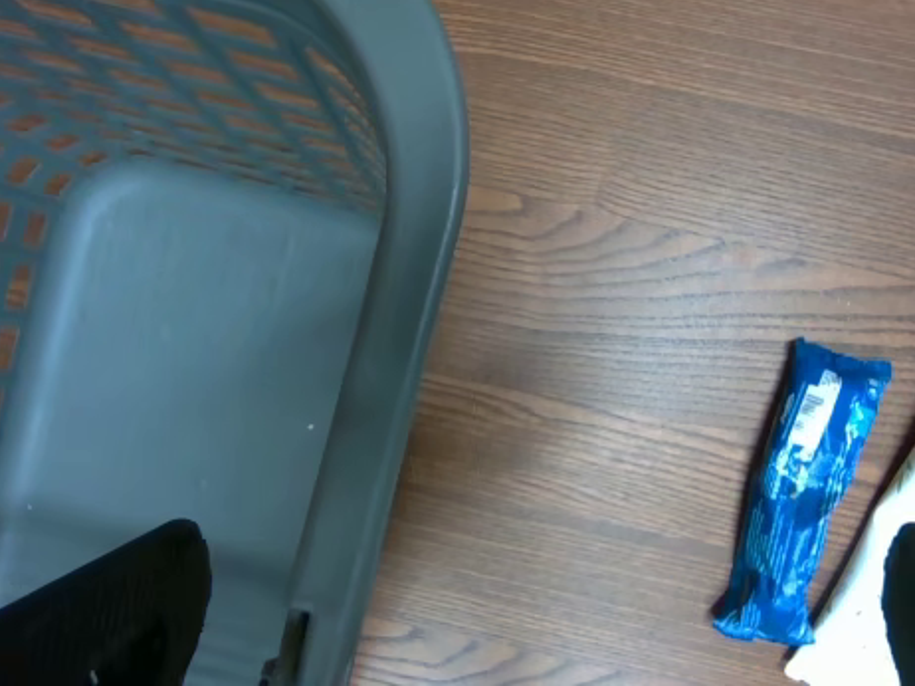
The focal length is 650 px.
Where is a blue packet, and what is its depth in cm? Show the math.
Position in the image: (836, 387)
Edges: (760, 637), (843, 356)
Apparent size = √((843 − 760)² + (637 − 356)²) = 293 px
Actual size ≈ 17.8 cm
Distance = focal length × actual size ÷ apparent size = 650 × 17.8 ÷ 293 = 39.5 cm
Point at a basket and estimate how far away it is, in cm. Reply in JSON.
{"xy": [185, 137], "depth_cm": 33.7}
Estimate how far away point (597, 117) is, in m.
0.415
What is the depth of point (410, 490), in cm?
41.4
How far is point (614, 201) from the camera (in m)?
0.415
